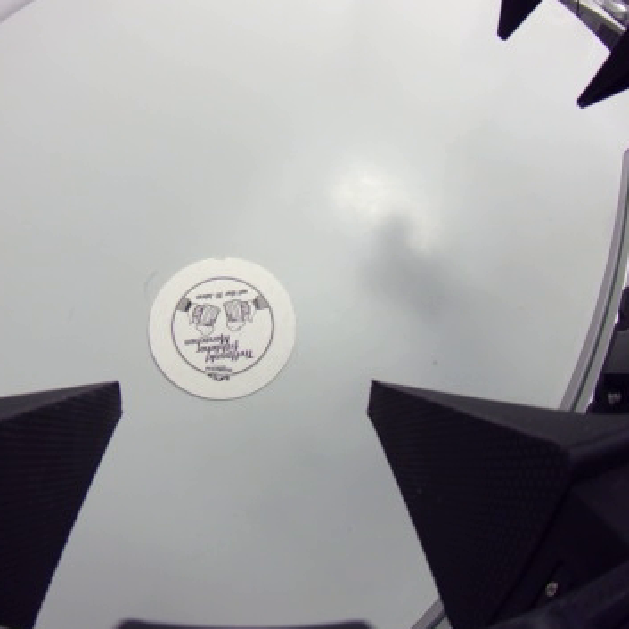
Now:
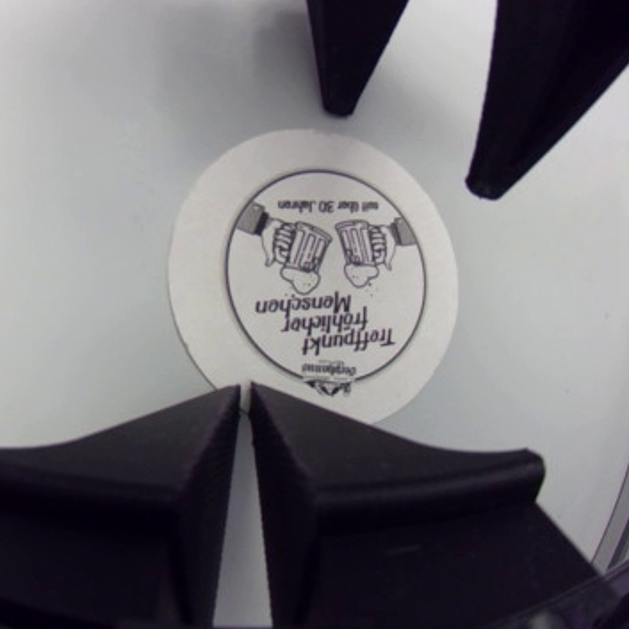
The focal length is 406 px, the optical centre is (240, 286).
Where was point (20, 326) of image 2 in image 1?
[278, 149]
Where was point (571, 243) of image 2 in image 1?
[518, 179]
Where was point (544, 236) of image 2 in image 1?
[496, 170]
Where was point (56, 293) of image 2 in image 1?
[292, 143]
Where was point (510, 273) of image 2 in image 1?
[471, 177]
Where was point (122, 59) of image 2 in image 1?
[317, 86]
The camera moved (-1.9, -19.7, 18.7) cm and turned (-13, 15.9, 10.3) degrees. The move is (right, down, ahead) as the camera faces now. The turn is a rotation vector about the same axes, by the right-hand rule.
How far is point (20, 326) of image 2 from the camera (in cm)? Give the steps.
In image 1: (278, 149)
Lens distortion: too large to triangulate
Estimated depth ≈ 10.6 cm
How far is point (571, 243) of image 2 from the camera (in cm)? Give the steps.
In image 1: (518, 179)
Lens distortion: too large to triangulate
Estimated depth ≈ 15.5 cm
